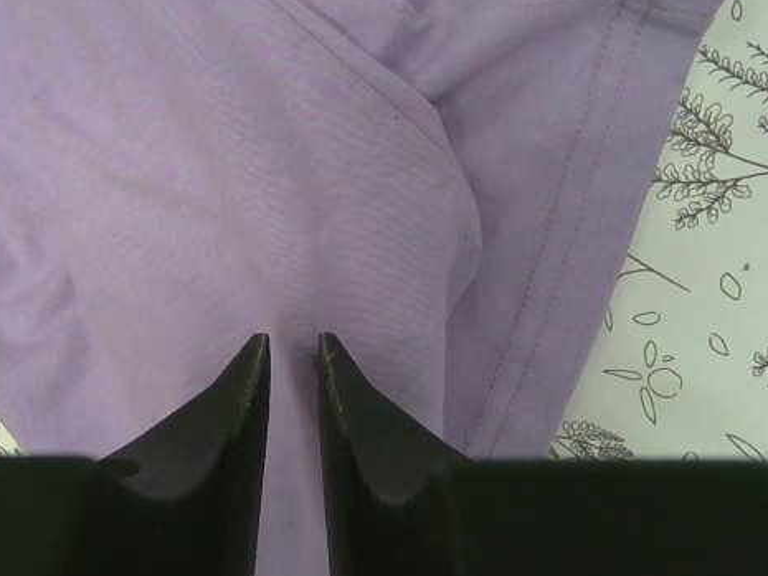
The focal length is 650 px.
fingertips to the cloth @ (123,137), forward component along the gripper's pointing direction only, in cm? The remaining forward travel before the fingers are even with the cloth @ (123,137) is 5.9 cm.
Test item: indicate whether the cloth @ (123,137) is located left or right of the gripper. Relative to the end effector, the cloth @ (123,137) falls on the left.
